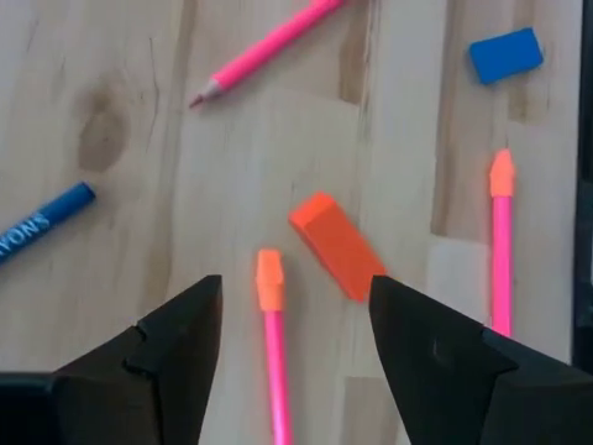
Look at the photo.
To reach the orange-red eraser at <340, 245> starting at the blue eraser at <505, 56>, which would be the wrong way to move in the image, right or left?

right

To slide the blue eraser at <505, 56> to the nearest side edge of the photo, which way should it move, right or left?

right

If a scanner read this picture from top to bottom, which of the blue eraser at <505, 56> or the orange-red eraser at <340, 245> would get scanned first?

the blue eraser

